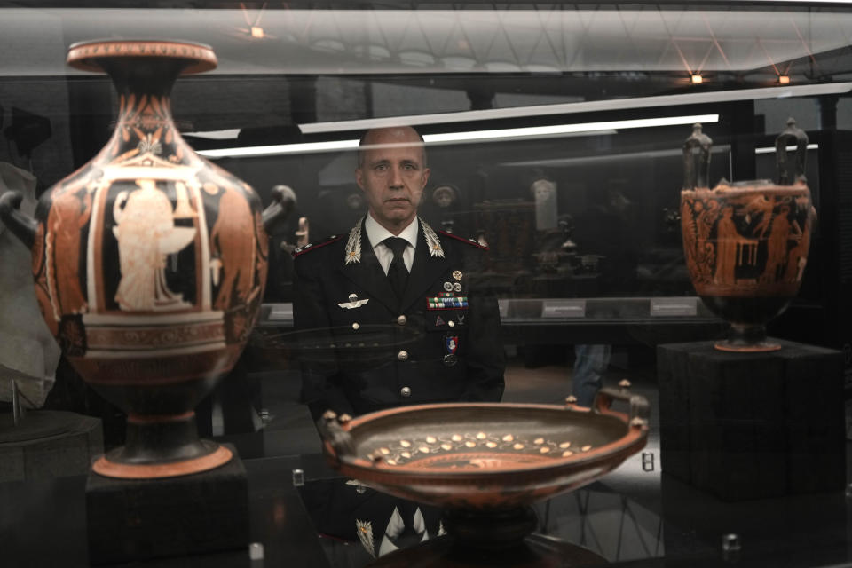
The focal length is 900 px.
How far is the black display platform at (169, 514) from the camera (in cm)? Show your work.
Edges: (85, 516), (249, 495)
Physical span ≈ 32.2 cm
Span in the image = √((249 - 85)² + (516 - 495)²) = 165 px
Distance from the camera = focal length × physical span / span in the image = 900 × 32.2 / 165 = 175.6 cm
